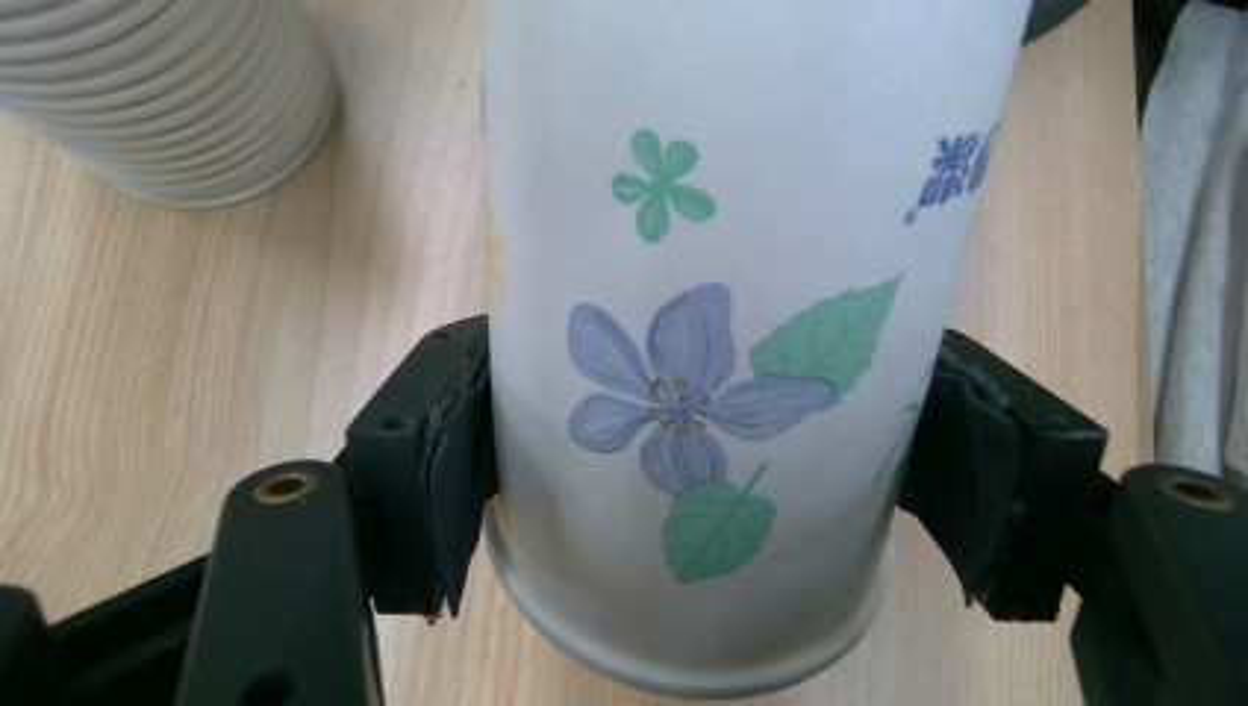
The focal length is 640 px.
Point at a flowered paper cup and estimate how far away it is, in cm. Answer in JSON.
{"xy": [740, 142], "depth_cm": 5.3}
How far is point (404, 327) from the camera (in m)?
0.174
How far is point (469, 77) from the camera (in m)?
0.191
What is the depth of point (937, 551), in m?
0.176
